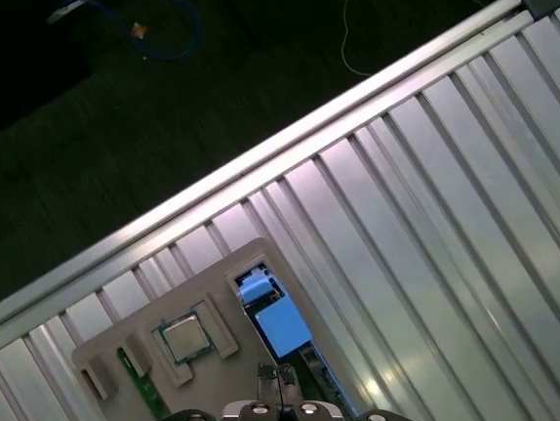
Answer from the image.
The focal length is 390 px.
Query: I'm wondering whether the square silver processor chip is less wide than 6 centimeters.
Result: Yep.
